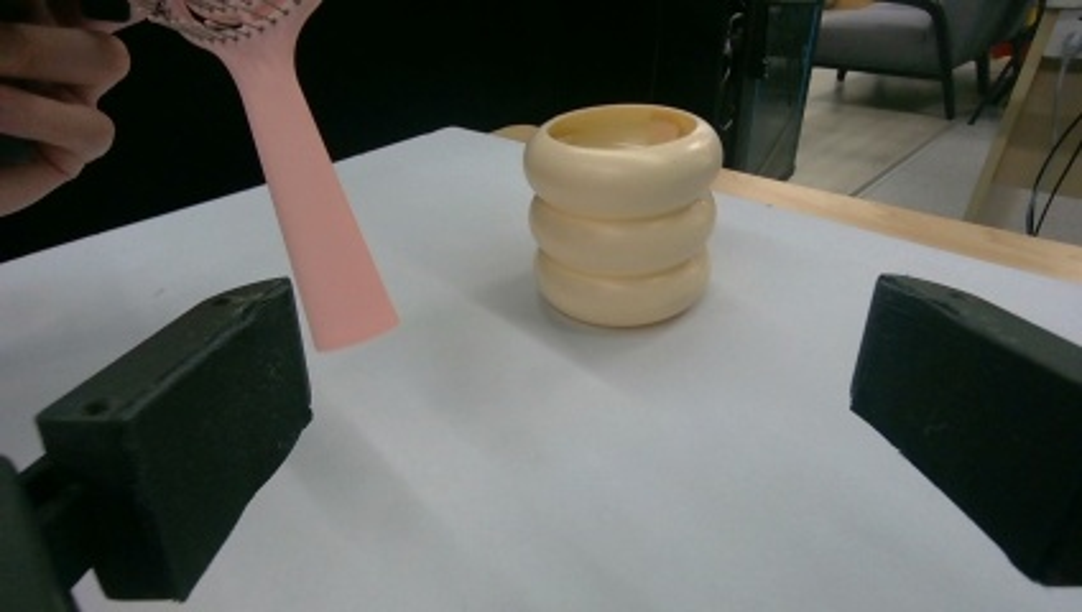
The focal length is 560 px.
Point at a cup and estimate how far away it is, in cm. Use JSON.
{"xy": [626, 215], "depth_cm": 26.7}
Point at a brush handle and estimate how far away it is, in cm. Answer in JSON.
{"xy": [315, 215], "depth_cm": 19.2}
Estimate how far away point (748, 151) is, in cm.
163.8
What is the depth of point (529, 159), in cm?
28.7
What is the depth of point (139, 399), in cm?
5.7
